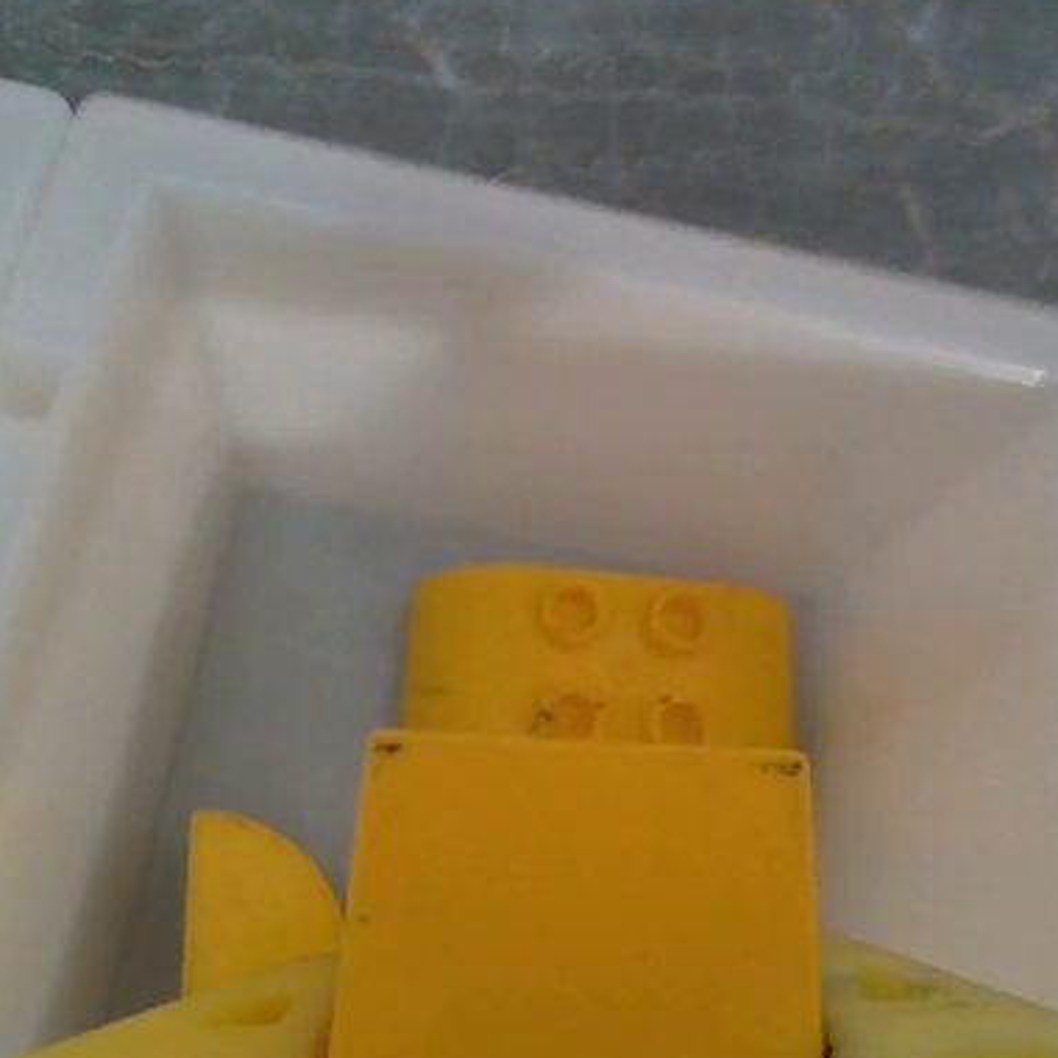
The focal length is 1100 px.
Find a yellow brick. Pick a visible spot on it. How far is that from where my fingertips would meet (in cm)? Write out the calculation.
Where the fingertips would meet: at (576, 995), depth ≈ 9.4 cm
Yellow brick: at (580, 1034), depth ≈ 7.1 cm
Forward = object depth - fingertip depth = 7.1 - 9.4 = -2.3 cm
Right of the fingertips ≈ 0.0 cm
Down from the fingertips ≈ -0.6 cm
Distance = sqrt(forward^2 + right^2 + down^2) = sqrt((-2.3)^2 + 0.0^2 + (-0.6)^2) = 2.4 cm
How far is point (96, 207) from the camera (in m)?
0.108
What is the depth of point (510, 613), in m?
0.163
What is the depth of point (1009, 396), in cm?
12.0
